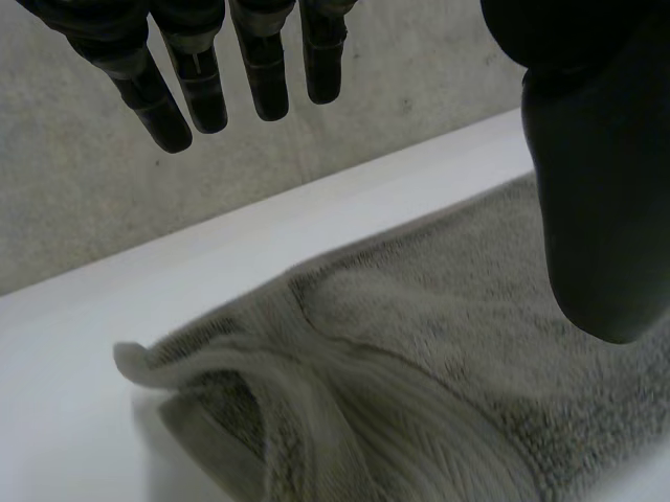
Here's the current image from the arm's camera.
[request] Depth of the spot at (64, 73) from the viewer?
[reply] Roughly 19.6 inches.
[request] Between the spot at (470, 81) and the spot at (79, 166), which is at greater depth?
[reply] The spot at (470, 81) is further away.
[request] Estimate how far from the lens the spot at (61, 296) is.
[reply] The depth is 18.6 inches.
[request] what depth is the spot at (23, 105) at
[reply] 19.2 inches.
[request] Tell me the distance from the camera to the spot at (2, 201).
[reply] The depth is 19.8 inches.
[request] Depth to the spot at (22, 29), please.
[reply] Depth: 18.5 inches.
